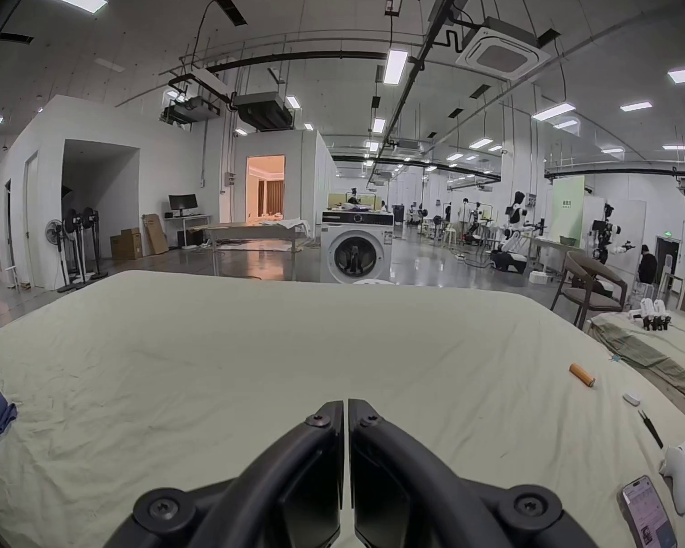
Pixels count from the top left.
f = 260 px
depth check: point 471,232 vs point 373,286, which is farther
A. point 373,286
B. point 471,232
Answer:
B
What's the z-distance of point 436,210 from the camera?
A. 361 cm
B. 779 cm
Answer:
B
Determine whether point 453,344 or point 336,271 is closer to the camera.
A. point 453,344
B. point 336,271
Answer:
A
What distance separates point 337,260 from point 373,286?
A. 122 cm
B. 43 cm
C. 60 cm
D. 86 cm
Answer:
A
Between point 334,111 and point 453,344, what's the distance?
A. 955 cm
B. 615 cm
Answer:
A
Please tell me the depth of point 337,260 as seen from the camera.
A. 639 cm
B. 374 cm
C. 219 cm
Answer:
C
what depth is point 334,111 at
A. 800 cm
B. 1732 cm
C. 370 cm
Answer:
A
